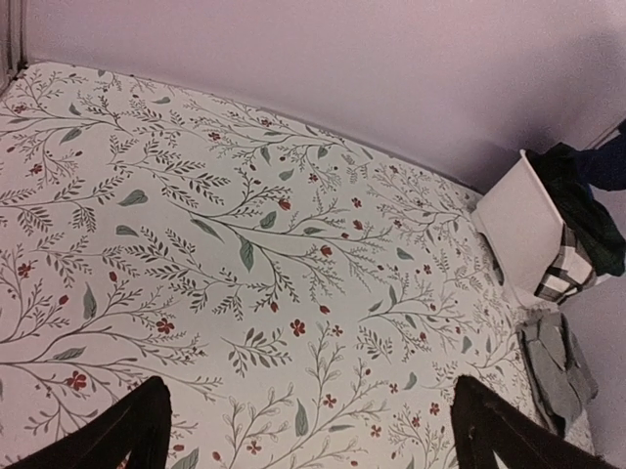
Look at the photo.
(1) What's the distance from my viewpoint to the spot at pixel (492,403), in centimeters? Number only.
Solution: 7.1
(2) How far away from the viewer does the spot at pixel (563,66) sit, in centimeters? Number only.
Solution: 45.1
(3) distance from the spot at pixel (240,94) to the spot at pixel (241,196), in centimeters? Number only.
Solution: 19.9
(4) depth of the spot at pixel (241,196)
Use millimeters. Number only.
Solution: 372
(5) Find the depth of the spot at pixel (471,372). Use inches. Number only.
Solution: 15.6
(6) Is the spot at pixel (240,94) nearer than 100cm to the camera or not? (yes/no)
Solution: yes
